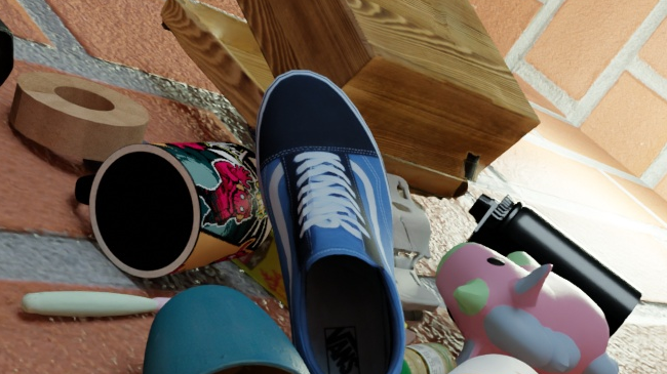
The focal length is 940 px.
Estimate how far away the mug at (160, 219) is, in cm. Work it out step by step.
Edges: (77, 199), (263, 199)
Physical size across the line of sight ≈ 12.2 cm
Size in pixels = 263 − 77 = 186 px
Depth = focal length × physical size ÷ size in pixels = 940 × 12.2 ÷ 186 = 61.7 cm
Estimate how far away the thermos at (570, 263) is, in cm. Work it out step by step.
Edges: (471, 207), (632, 312)
Physical size across the line of sight ≈ 20.8 cm
Size in pixels = √((632 − 471)² + (312 − 207)²) = 192 px
Depth = focal length × physical size ÷ size in pixels = 940 × 20.8 ÷ 192 = 101.8 cm
